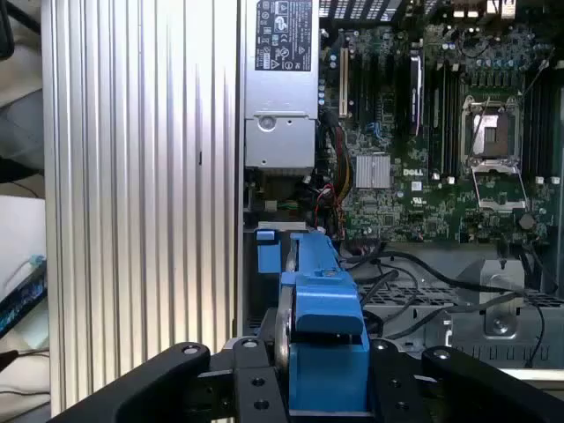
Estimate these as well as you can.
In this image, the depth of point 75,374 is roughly 48 centimeters.
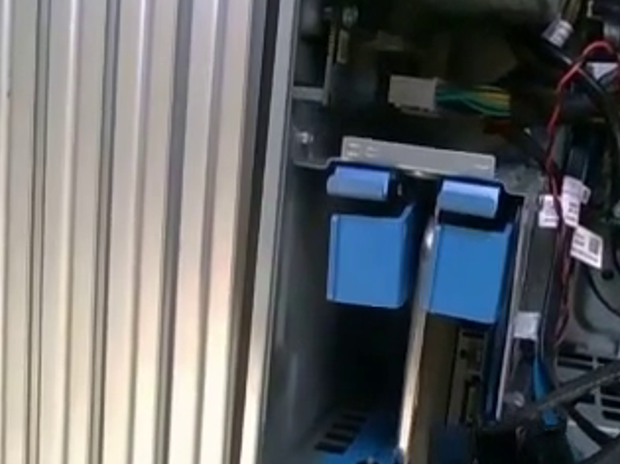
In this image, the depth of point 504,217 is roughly 22 centimeters.
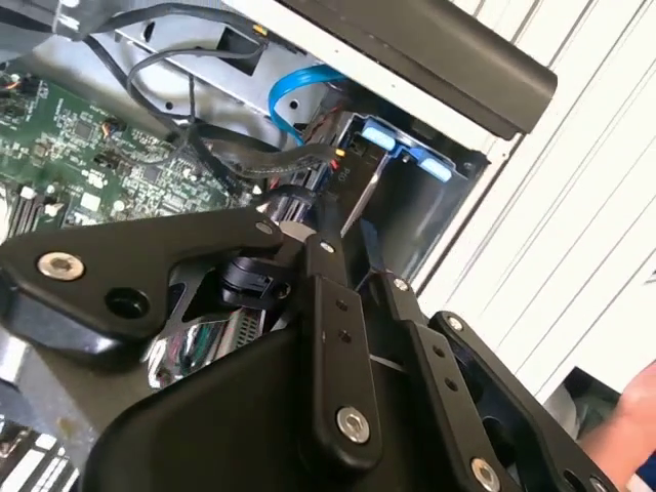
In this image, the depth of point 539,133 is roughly 35 centimeters.
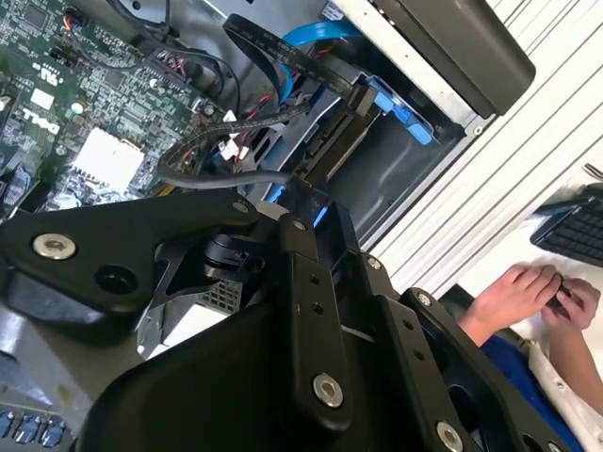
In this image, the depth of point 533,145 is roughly 41 centimeters.
